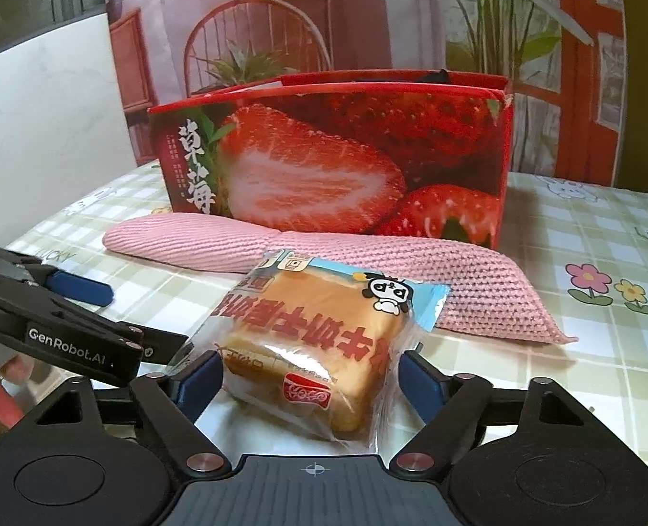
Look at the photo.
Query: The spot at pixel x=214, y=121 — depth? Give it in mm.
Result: 258 mm
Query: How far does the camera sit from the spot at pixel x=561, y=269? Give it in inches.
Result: 9.2 in
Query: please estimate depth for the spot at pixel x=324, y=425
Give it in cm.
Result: 12.0 cm
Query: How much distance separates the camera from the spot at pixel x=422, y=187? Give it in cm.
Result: 20.6 cm
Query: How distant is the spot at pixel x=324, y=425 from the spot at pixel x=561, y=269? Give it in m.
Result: 0.224 m
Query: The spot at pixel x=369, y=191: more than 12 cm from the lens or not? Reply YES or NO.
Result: YES
